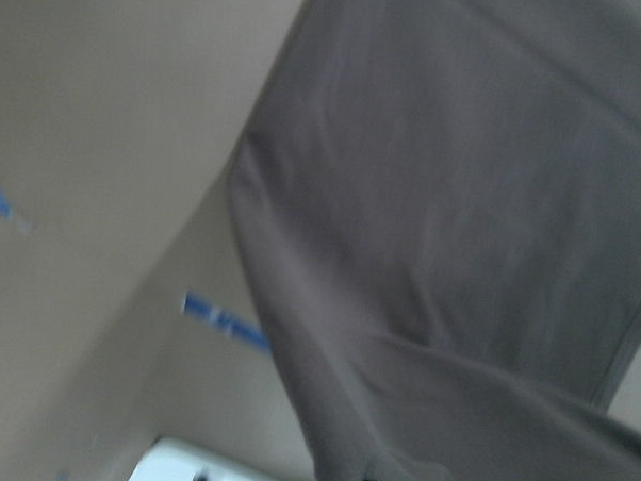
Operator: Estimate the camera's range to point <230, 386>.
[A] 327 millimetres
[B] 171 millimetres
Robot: A
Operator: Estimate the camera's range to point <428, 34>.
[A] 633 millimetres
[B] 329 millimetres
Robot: B
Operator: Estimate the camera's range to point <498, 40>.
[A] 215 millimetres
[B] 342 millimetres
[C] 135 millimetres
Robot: B
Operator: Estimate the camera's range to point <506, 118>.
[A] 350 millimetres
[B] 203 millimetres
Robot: A
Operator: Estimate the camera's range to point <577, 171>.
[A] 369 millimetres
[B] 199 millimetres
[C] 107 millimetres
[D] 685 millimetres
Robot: A
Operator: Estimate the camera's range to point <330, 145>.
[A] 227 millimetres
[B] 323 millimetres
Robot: B
